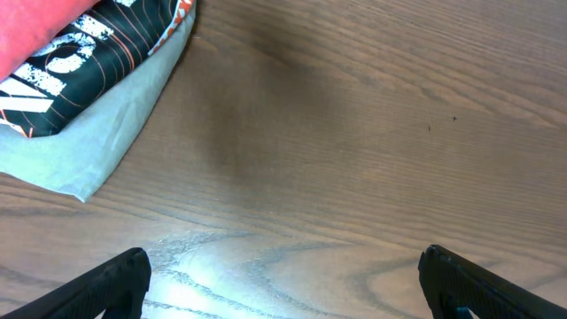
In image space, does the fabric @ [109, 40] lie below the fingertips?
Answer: No
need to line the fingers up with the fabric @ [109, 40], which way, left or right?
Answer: Left
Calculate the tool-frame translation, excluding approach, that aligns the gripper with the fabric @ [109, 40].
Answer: 14.1 cm to the left; 5.8 cm up
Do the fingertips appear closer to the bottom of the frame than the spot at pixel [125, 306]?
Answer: No
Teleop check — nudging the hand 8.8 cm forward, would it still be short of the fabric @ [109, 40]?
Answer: Yes
